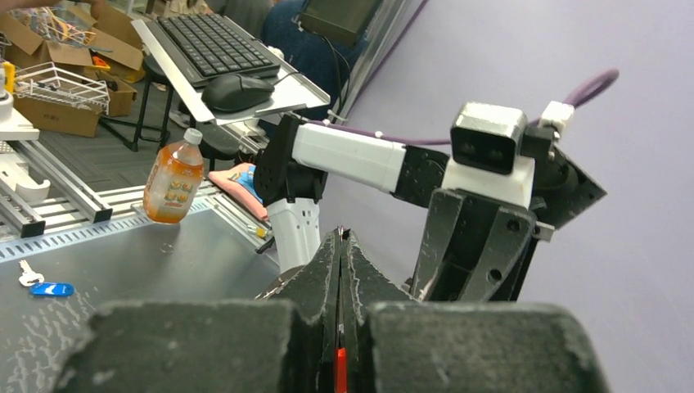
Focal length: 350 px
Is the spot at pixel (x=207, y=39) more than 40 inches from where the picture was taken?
Nope
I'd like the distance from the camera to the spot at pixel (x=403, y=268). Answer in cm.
Roughly 73.5 centimeters from the viewpoint.
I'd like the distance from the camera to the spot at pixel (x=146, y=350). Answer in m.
Approximately 0.031 meters.
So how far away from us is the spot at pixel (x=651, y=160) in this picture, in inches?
That's 21.3 inches.
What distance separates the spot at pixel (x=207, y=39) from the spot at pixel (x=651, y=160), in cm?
Close to 74.9 centimeters.
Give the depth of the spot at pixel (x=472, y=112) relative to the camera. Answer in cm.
I'd estimate 22.4 centimeters.
